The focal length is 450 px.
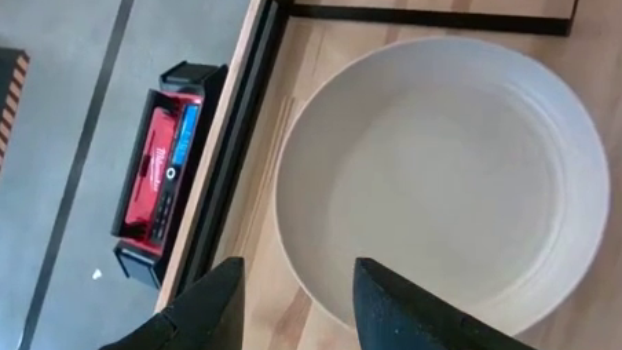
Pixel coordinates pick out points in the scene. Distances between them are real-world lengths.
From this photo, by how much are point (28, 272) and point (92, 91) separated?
0.81 m

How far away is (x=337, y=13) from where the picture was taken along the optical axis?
0.37m

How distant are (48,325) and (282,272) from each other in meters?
1.72

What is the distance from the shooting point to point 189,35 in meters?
1.58

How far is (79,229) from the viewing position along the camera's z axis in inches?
65.10

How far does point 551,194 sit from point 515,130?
0.05m

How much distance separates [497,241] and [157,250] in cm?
83.2

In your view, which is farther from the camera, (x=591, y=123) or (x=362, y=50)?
(x=362, y=50)

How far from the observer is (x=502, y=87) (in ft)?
0.96

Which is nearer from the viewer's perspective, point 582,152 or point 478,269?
point 582,152

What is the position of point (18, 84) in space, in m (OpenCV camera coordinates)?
(-1.381, -0.429, 1.988)

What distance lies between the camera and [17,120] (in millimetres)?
1949

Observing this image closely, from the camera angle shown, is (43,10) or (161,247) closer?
(161,247)

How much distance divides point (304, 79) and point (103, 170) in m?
1.51

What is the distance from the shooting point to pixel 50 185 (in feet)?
5.81

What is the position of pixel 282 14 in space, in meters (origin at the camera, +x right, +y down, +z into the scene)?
(-0.025, -0.134, 0.379)

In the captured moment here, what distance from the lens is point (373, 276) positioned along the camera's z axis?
92 mm

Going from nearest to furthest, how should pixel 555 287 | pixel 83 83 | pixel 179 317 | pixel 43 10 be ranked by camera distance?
pixel 179 317
pixel 555 287
pixel 83 83
pixel 43 10

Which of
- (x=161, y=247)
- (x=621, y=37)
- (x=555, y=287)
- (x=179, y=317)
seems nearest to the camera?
(x=179, y=317)

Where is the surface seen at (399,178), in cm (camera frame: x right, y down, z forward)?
(6.1, 0.3, 32.2)

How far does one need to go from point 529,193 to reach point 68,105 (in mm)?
1944

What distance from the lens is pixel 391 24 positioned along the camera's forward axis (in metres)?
0.35

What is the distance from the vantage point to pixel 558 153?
0.27 meters
